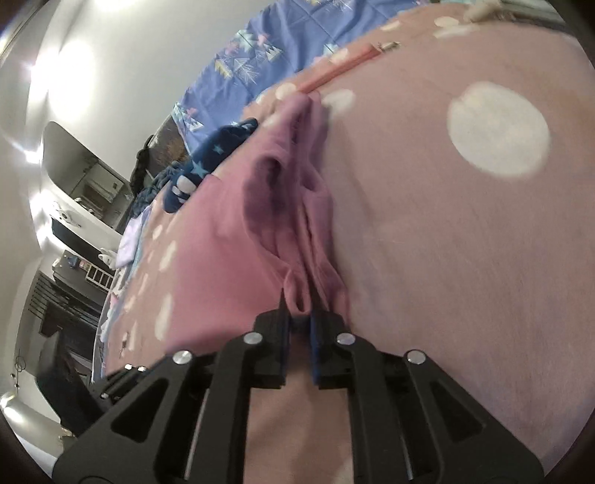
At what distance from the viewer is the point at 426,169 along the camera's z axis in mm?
107

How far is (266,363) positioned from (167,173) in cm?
143.8

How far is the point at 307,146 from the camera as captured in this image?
19.2 cm

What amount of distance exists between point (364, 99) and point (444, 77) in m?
0.082

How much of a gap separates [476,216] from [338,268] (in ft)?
0.250

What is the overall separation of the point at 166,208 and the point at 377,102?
703 millimetres

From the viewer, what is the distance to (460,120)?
0.098 meters

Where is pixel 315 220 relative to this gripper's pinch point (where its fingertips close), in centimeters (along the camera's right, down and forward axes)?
(0.9, -4.6, 1.0)

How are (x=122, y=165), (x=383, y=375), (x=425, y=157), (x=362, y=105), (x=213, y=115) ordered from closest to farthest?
1. (x=383, y=375)
2. (x=425, y=157)
3. (x=362, y=105)
4. (x=213, y=115)
5. (x=122, y=165)

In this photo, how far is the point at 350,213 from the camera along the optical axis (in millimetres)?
133

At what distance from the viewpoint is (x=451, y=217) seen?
0.089 meters

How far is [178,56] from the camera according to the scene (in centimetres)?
92.6

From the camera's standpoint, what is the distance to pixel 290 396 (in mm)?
100

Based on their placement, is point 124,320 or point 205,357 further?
point 124,320

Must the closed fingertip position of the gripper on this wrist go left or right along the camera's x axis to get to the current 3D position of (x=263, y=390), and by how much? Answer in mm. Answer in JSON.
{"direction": "left", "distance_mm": 23}

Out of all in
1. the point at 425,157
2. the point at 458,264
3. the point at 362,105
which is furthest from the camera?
the point at 362,105

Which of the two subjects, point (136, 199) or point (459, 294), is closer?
point (459, 294)

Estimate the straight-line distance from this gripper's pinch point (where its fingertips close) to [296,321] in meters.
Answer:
0.028

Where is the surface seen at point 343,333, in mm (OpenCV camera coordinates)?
(17, 38, 82)

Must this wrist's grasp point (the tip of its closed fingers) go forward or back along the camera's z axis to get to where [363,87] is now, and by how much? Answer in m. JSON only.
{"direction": "forward", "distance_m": 0.066}

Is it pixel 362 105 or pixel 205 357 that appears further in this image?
pixel 362 105

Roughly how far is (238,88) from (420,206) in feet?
3.810

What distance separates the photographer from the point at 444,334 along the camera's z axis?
0.071 meters

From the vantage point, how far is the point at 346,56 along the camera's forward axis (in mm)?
470

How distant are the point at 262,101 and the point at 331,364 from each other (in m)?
0.793

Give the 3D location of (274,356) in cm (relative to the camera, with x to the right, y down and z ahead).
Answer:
(-0.9, 4.3, 7.3)

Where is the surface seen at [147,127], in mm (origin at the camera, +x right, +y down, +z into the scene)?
(-1139, -808, 1290)
